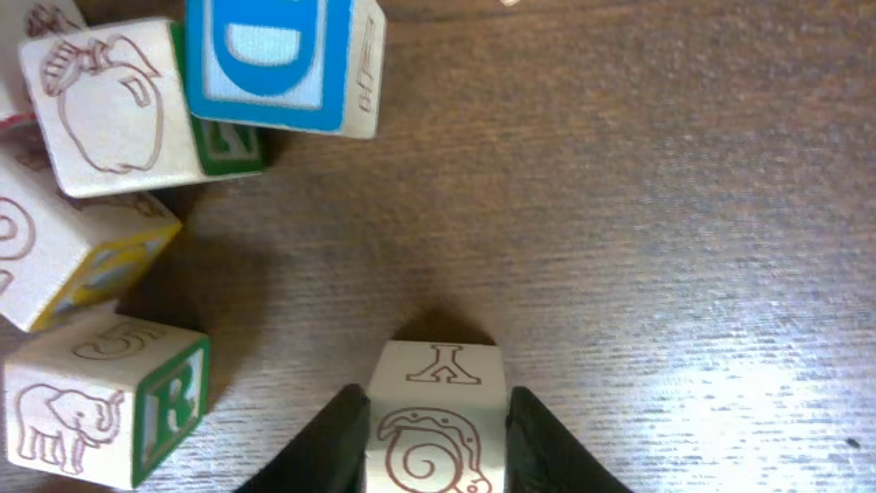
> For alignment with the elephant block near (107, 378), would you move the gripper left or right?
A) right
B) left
B
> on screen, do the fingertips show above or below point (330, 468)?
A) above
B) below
A
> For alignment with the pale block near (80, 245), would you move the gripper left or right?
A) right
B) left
B
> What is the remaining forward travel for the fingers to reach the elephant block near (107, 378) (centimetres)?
0.5 cm
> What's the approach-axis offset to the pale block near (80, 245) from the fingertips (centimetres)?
1.1 cm
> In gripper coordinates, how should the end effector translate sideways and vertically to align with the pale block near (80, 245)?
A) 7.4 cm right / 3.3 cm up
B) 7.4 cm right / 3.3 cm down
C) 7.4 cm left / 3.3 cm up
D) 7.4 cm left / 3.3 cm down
C
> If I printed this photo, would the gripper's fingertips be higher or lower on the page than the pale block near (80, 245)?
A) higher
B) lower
B
